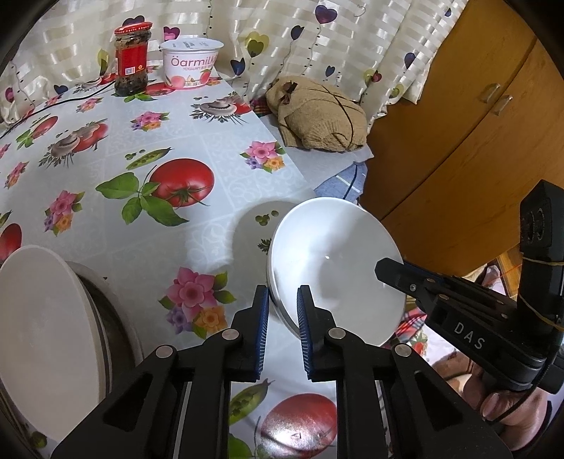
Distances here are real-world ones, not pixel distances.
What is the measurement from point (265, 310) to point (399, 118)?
865 millimetres

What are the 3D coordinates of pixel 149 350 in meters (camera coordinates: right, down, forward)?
(-0.096, 0.082, 0.121)

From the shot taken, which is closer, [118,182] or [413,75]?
[118,182]

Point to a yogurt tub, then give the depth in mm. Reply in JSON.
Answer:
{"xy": [191, 62], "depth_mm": 247}

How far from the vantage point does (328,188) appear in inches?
22.83

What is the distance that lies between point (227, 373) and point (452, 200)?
0.852m

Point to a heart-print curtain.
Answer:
(300,39)

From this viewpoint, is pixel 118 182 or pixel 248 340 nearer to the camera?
pixel 248 340

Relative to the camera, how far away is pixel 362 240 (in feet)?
0.563

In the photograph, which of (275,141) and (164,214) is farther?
(275,141)

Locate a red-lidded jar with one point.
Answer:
[131,60]

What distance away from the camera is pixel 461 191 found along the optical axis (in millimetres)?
553

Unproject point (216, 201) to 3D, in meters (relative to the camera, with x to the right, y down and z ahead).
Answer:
(-0.061, -0.034, 0.200)

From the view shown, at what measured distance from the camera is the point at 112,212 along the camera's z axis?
0.158 meters

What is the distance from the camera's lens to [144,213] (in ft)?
0.557

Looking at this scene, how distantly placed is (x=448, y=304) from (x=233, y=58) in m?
0.524

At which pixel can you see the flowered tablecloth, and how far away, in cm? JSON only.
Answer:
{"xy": [197, 148], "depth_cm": 22.7}

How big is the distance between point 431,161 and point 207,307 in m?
0.831

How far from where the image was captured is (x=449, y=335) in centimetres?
7.3

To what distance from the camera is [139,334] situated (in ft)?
0.407

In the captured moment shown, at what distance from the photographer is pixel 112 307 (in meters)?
0.096
